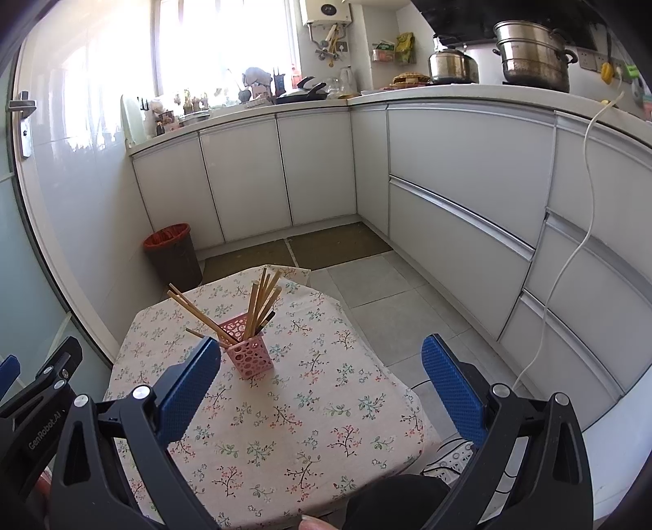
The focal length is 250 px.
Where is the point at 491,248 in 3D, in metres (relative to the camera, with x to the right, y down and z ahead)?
(0.478, -0.059, 0.591)

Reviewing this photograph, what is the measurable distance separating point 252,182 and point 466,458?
4.750 feet

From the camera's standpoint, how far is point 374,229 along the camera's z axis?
4.705ft

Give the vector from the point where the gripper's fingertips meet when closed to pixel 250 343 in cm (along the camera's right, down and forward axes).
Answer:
(-12.6, 9.2, 28.3)

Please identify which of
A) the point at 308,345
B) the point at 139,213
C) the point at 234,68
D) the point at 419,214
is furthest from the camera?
the point at 234,68

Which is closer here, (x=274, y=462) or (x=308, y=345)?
(x=274, y=462)

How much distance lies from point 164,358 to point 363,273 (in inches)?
35.33

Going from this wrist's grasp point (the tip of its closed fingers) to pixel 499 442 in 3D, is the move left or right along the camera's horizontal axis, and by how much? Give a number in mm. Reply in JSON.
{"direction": "right", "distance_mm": 44}

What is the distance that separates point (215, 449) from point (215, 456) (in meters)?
0.014

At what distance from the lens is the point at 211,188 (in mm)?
1194

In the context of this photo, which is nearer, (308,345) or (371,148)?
(308,345)

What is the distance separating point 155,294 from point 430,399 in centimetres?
128.0

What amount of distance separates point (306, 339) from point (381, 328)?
42.3cm

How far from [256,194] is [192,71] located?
1.217 m

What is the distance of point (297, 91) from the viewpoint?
121.8cm

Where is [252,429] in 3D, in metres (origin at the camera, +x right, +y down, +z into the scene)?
(-0.118, 0.275, 0.355)

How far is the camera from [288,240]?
148.5 cm

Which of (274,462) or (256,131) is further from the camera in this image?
(256,131)

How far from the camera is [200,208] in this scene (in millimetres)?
1229

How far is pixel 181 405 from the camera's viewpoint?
0.220 feet

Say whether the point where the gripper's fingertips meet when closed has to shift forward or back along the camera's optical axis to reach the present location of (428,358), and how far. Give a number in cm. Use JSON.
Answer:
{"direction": "back", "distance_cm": 3.0}

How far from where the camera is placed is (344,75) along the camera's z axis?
1.378 meters

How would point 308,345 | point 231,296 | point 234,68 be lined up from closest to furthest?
1. point 308,345
2. point 231,296
3. point 234,68

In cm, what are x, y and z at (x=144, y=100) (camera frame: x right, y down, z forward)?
(-115.4, -110.0, 103.6)

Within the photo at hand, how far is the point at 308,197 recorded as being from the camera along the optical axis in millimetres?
1395

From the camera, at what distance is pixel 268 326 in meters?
0.565

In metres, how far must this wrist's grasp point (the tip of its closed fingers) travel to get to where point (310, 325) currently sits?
0.437
